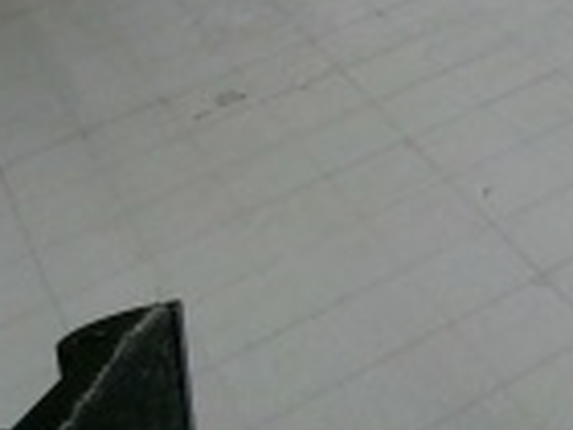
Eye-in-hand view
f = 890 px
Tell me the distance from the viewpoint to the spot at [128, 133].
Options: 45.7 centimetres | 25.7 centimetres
25.7 centimetres
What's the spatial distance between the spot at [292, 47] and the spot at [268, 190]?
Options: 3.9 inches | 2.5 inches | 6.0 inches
2.5 inches
